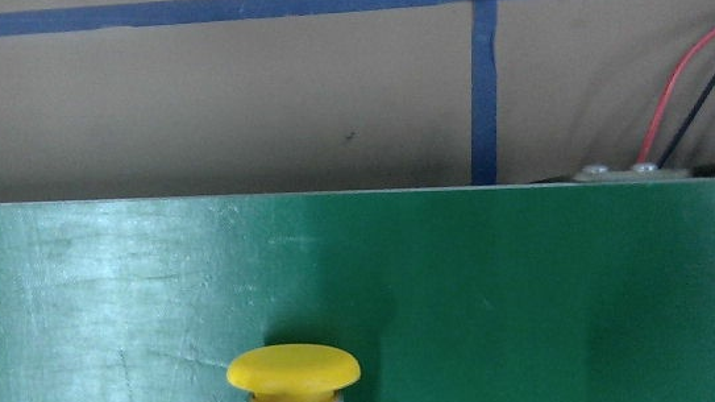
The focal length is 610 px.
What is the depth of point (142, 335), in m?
0.20
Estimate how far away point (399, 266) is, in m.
0.19
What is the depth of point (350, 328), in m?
0.20
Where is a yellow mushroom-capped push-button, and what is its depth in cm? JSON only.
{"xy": [289, 378], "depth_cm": 17.9}
